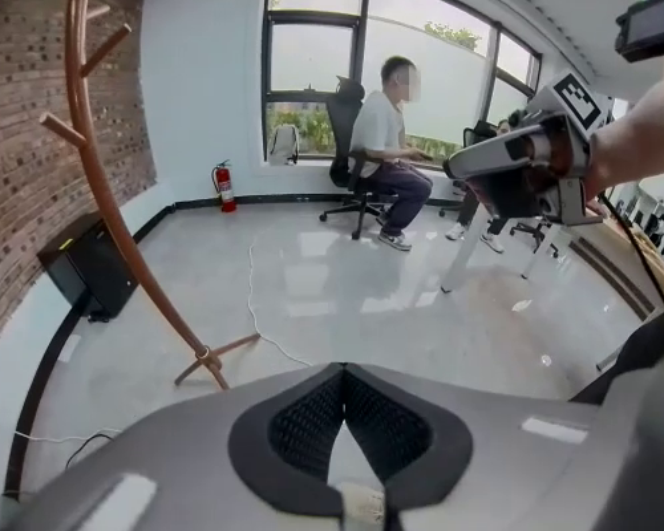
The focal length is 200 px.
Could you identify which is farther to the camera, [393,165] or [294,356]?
[393,165]

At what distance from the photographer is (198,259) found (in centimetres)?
121.2

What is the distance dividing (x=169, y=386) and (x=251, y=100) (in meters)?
2.062

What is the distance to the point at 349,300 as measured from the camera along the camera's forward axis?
1.023 m

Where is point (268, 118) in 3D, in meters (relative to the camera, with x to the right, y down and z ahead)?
(-0.653, -1.493, 1.733)

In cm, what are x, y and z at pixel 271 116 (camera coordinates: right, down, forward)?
(-62.3, -151.2, 171.8)

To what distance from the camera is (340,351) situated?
31.49 inches

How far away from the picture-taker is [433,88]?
5.284 feet

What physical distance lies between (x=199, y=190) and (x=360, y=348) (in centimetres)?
208.5

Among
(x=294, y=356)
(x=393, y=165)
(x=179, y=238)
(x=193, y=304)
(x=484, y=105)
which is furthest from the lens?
(x=484, y=105)

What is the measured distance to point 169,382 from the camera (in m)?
0.608

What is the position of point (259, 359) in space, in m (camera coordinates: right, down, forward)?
(-0.294, 0.378, 0.746)

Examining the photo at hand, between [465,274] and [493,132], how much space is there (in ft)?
5.214

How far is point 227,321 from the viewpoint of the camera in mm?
869

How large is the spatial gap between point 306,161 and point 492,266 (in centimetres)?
198.5

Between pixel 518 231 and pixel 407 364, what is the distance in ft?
8.299

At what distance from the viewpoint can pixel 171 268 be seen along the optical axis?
3.681 ft

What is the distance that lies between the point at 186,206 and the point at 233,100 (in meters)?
1.154

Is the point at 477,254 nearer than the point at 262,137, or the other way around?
the point at 477,254

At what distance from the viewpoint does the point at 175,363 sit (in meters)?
0.678

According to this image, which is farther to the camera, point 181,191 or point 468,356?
point 181,191

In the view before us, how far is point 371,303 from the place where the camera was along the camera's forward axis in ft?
3.325

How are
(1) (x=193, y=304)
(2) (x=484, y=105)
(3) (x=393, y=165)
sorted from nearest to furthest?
(1) (x=193, y=304) → (3) (x=393, y=165) → (2) (x=484, y=105)
